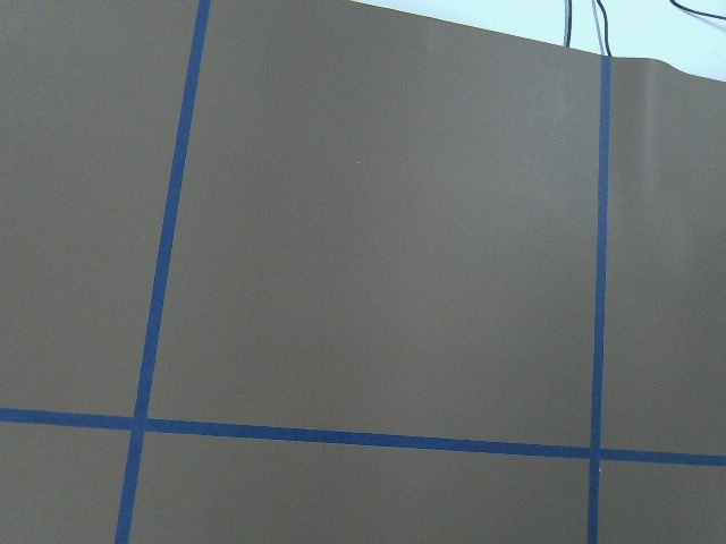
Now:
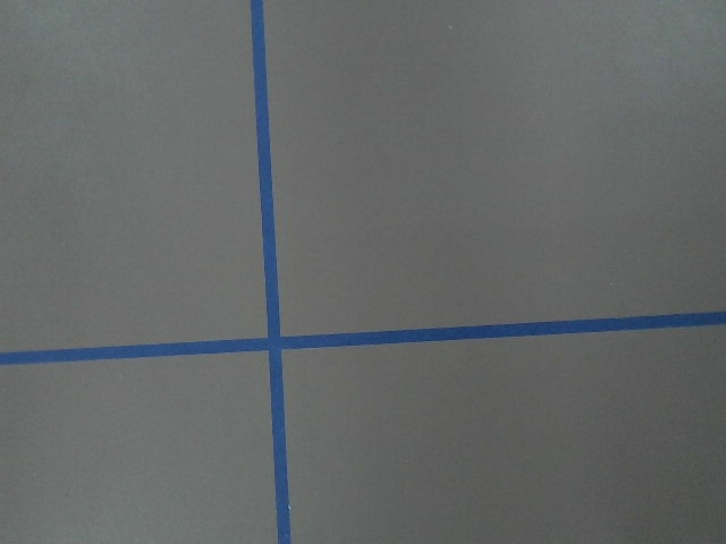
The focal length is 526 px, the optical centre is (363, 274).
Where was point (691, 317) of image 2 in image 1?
[517, 447]
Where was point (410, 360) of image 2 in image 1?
[270, 457]
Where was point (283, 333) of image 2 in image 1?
[149, 415]
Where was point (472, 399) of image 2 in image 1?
[321, 501]
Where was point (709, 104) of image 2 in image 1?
[553, 270]
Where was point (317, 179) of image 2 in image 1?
[213, 272]
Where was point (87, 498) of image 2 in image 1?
out of view
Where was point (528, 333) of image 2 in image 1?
[381, 444]
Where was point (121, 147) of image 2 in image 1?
[20, 205]
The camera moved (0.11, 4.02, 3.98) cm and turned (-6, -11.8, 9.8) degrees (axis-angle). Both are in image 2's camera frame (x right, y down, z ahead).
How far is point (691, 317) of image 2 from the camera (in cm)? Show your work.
In image 1: (517, 447)
Lens distortion: small
Corrected for the turn = (517, 447) rotated by (6, 11.8, -9.8) degrees = (663, 361)
Shift in y = 361 − 317 = 44 px
Pixels from centre = 361 − 274 = 87 px
Depth = (focal length × move down − pixels from centre × move ahead) / shift = (526 × 4.02 − 87 × 3.98) / 44 = (2114.52 − 346.26) / 44 = 1768.26 / 44 = 40.2 cm
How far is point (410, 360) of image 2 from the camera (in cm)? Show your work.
In image 1: (270, 457)
Lens distortion: small
Corrected for the turn = (270, 457) rotated by (6, 11.8, -9.8) degrees = (407, 399)
Shift in y = 399 − 360 = 39 px
Pixels from centre = 399 − 274 = 125 px
Depth = (focal length × move down − pixels from centre × move ahead) / shift = (526 × 4.02 − 125 × 3.98) / 39 = (2114.52 − 497.5) / 39 = 1617.02 / 39 = 41.5 cm
